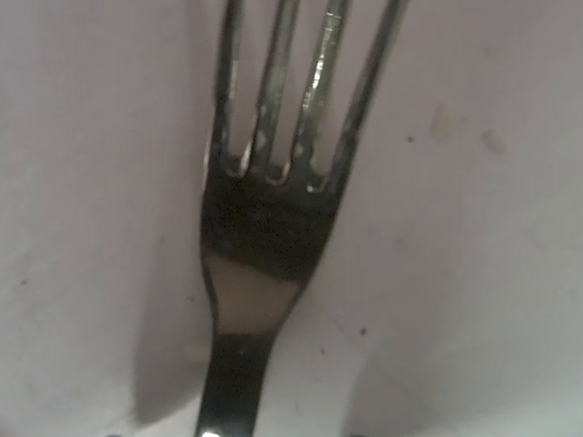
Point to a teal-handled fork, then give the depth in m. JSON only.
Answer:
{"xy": [268, 224], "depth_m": 0.087}

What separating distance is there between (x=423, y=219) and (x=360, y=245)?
0.012 m

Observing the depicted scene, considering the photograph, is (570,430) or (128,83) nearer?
(128,83)

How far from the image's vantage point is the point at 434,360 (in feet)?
0.335

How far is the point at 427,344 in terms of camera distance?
0.331ft

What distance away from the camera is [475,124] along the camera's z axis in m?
0.088

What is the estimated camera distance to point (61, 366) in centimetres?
9.8

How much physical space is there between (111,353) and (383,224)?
0.196ft

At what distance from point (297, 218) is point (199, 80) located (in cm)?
2.9

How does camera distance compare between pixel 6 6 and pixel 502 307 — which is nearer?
pixel 6 6

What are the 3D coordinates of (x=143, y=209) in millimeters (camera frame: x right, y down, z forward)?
(-28, -2, 89)

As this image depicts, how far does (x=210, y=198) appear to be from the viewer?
0.085 metres

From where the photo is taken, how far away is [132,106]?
83mm

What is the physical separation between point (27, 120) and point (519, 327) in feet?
0.326

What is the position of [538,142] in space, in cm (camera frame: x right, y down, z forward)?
(4.2, -1.3, 8.9)

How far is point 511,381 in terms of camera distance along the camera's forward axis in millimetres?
104

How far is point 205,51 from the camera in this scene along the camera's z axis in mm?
81
